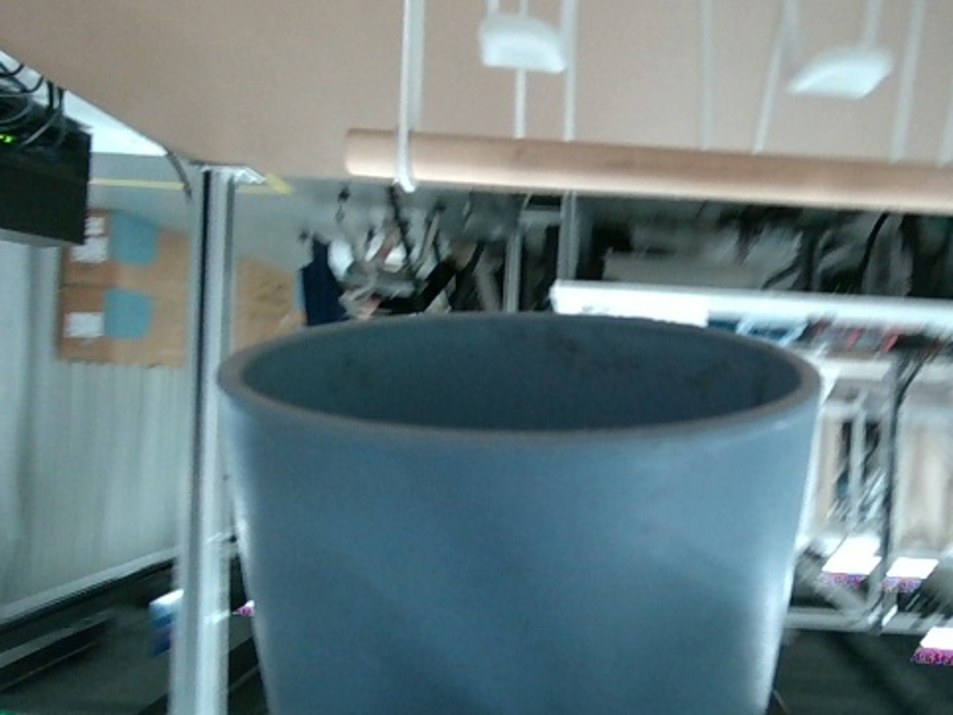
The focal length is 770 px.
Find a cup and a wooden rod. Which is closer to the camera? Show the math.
Cup: at (517, 522), depth ≈ 10.0 cm
Wooden rod: at (448, 160), depth ≈ 22.2 cm
Comparison: 10.0 < 22.2
Closer to the camera: cup
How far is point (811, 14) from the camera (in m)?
0.464
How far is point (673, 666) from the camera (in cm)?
11.7
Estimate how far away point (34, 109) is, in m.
0.715
